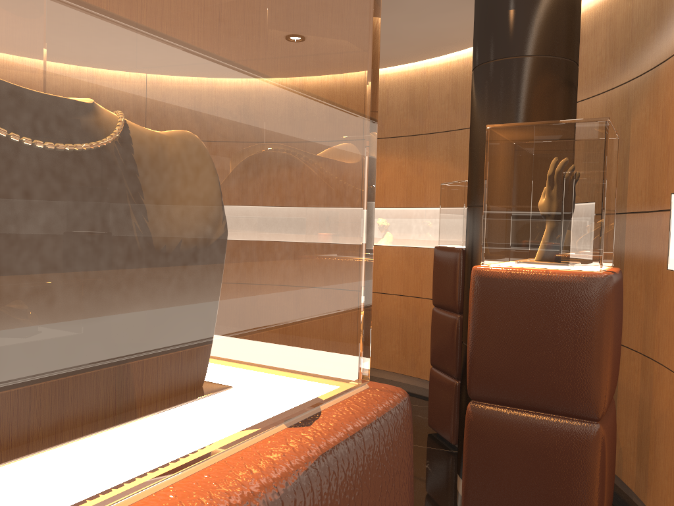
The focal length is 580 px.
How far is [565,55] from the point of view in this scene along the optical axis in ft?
10.7

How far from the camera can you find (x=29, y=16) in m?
0.20

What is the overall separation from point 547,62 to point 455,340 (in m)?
2.03

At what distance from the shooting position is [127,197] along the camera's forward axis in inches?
9.3

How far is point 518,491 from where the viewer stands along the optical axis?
6.58 feet

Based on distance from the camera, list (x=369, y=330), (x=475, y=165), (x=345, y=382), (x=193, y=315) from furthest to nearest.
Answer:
(x=475, y=165)
(x=369, y=330)
(x=345, y=382)
(x=193, y=315)

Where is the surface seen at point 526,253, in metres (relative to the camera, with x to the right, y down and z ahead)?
(0.65, 0.00, 2.02)

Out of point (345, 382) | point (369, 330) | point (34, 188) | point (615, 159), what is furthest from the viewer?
point (615, 159)

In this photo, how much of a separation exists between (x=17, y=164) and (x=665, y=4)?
387cm

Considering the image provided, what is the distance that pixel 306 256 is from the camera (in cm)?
35

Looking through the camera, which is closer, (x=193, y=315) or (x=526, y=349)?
(x=193, y=315)

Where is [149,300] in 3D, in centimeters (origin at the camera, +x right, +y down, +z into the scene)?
(-8, 2, 25)

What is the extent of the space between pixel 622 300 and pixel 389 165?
4284mm

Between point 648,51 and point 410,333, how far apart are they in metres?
3.49

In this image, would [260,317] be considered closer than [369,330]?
Yes

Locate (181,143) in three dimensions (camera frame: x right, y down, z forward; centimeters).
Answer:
(-7, -5, 26)

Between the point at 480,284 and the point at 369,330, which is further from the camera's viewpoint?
the point at 480,284

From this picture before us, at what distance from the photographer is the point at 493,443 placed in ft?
6.72

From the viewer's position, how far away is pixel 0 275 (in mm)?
193

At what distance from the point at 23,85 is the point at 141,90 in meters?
0.05

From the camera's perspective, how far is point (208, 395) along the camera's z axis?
284 mm

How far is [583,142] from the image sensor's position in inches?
75.6

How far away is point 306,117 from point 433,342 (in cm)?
444
